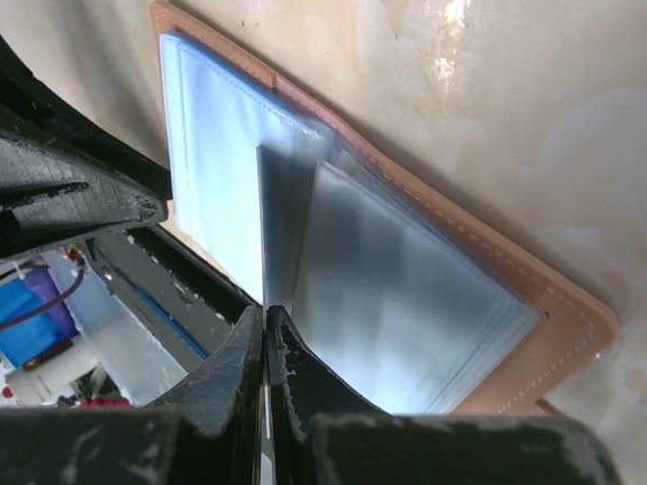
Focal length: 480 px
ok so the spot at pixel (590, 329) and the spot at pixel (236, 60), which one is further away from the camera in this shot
The spot at pixel (236, 60).
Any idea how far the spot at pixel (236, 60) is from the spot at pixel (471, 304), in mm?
Around 96 mm.
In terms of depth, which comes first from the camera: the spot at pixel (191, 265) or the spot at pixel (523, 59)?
The spot at pixel (523, 59).
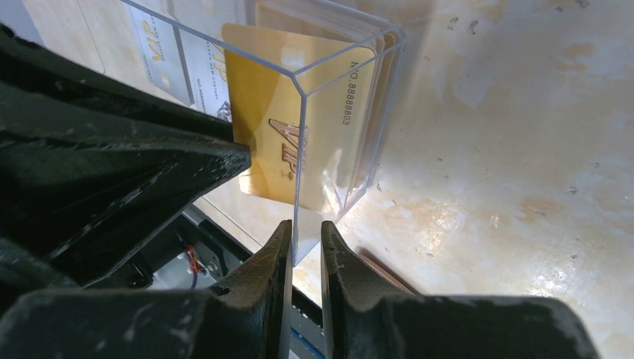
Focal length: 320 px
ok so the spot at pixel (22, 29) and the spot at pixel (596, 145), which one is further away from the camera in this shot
The spot at pixel (22, 29).
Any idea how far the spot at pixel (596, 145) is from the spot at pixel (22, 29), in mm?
Around 656 mm.
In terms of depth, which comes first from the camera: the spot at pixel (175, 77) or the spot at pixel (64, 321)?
The spot at pixel (64, 321).
